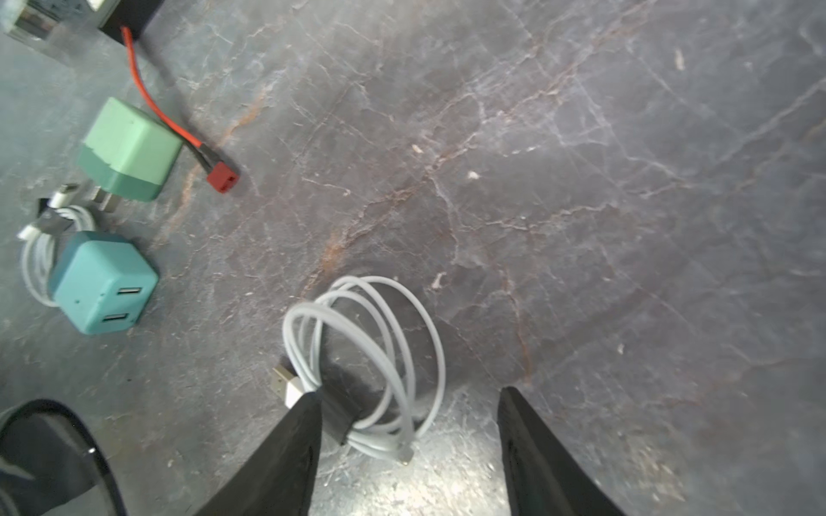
Question: Measuring in pixels up from the bottom edge of the photo, is the green adapter at (130, 149) at a greater height than the tied white coil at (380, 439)?
A) no B) yes
Answer: B) yes

Question: To touch the tied white coil and then the green adapter at (130, 149), should the gripper travel to the left or right?
A) right B) left
Answer: B) left

Question: Splitting the photo down the middle, which half would be wrong to throw away if the teal adapter at (101, 280) is needed, left or right?
A) right B) left
Answer: B) left

Question: Would a person facing the camera see the tied white coil to the left of the teal adapter at (101, 280)?
A) no B) yes
Answer: B) yes

Question: If the image is read out row by row starting from the top, is the green adapter at (130, 149) reached after the teal adapter at (101, 280)?
A) yes B) no
Answer: B) no

